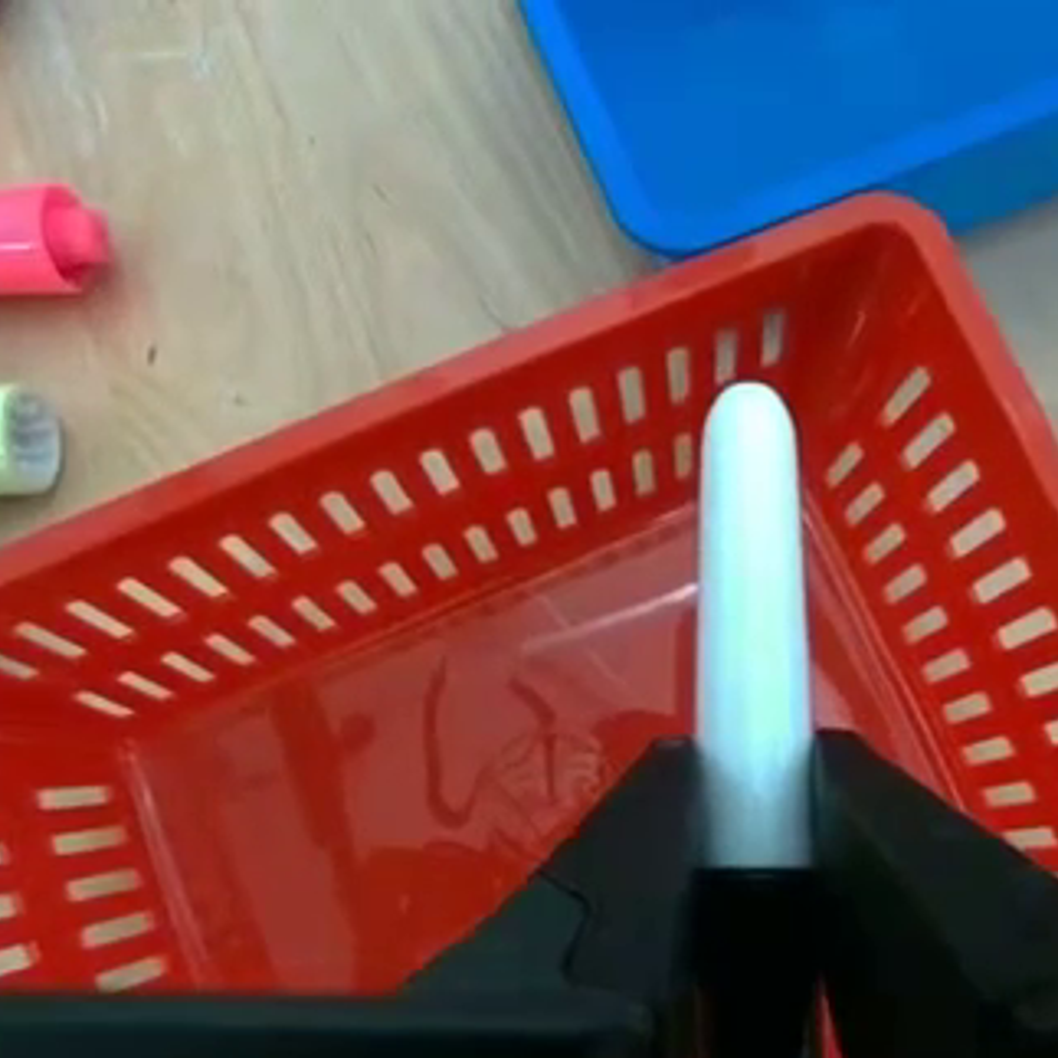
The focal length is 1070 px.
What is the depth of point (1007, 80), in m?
0.20
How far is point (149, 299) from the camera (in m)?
0.19
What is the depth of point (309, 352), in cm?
19.0
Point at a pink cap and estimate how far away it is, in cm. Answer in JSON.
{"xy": [1, 244], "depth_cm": 17.8}
